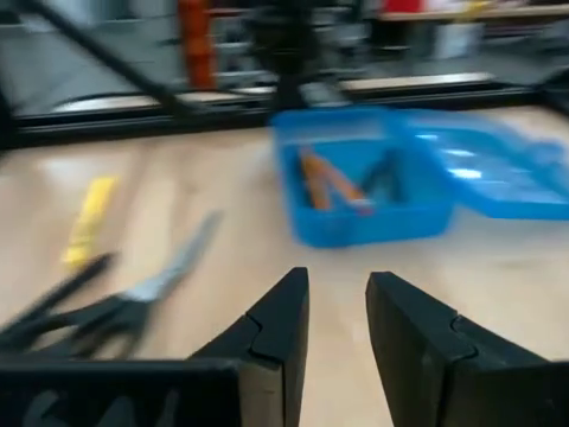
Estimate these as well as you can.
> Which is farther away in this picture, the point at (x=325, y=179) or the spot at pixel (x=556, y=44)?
spot at pixel (x=556, y=44)
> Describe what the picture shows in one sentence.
A black two-fingered gripper is held over a light wooden-looking table with scissors, a yellow object and an open blue box holding a few items, all slightly blurry.
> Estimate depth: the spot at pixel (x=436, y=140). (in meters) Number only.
0.451
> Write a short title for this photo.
Gripper Above a Cluttered Workbench
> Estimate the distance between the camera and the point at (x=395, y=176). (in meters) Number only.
0.381
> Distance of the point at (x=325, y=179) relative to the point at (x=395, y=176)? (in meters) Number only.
0.077
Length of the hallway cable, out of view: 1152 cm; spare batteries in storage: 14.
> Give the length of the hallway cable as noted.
The hallway cable is noted as 1152 cm long.
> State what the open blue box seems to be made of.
The box seems to be made of plastic.
